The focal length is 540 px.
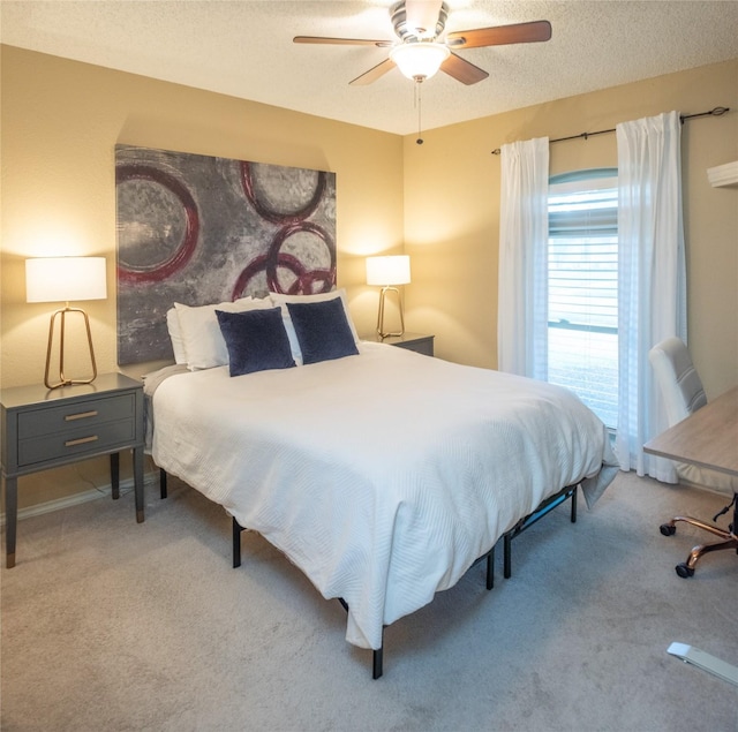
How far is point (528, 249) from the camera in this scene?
161 inches

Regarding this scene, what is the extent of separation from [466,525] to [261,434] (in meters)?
0.95

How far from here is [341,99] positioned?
3.84 metres

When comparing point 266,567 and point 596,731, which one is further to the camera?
point 266,567

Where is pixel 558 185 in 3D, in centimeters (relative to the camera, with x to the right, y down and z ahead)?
(141, -134, 398)

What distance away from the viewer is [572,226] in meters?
3.97

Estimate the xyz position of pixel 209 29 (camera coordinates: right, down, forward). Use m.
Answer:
(-0.80, -1.69, 2.69)

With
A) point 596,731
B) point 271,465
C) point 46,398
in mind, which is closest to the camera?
point 596,731

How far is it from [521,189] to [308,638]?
3414mm

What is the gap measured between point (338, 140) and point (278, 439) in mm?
3113

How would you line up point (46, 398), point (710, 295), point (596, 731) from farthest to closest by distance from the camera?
1. point (710, 295)
2. point (46, 398)
3. point (596, 731)

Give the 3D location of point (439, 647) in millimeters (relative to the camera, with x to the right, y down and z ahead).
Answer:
(269, 1068, 2037)

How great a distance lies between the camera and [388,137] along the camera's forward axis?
488cm

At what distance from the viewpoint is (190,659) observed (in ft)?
6.52

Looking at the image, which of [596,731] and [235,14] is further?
[235,14]

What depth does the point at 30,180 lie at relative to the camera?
9.77ft

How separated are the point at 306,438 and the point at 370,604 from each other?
2.27ft

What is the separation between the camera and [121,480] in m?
3.47

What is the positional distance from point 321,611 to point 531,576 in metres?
0.98

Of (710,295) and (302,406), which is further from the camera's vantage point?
(710,295)

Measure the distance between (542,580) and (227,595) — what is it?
142 cm

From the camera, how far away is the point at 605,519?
303 cm

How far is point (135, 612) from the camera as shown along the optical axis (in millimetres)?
2264
